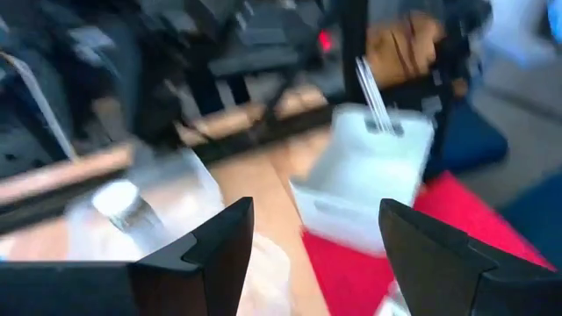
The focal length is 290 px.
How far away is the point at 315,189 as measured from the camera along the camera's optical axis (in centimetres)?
41.0

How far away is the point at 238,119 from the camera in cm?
62.3

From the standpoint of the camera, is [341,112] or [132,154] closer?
[341,112]

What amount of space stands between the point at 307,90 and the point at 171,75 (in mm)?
487

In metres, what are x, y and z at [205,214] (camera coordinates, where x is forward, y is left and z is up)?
(0.430, 0.119, -0.081)

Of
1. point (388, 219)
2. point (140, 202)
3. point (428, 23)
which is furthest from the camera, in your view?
point (428, 23)

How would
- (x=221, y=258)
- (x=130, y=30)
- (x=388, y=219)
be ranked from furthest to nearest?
(x=130, y=30) > (x=388, y=219) > (x=221, y=258)

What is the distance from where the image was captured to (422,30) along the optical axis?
37.55 inches

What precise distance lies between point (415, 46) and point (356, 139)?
2.322 feet

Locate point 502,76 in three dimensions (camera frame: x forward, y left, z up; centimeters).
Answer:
(204.4, -159.2, 61.1)

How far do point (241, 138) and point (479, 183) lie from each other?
4.291ft

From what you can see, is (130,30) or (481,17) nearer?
(130,30)

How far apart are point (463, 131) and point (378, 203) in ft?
2.26

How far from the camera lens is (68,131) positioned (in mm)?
230

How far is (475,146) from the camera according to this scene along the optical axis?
844 mm

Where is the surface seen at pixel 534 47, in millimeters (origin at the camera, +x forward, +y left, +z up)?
(796, -708, 320)

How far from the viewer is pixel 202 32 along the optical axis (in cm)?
21.8

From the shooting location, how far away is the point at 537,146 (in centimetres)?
147.2

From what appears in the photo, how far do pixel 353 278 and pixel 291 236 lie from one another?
96 millimetres

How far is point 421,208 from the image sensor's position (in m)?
0.37

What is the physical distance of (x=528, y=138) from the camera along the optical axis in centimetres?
152.9

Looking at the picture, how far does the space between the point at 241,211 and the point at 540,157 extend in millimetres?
1853

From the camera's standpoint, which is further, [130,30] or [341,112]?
[341,112]
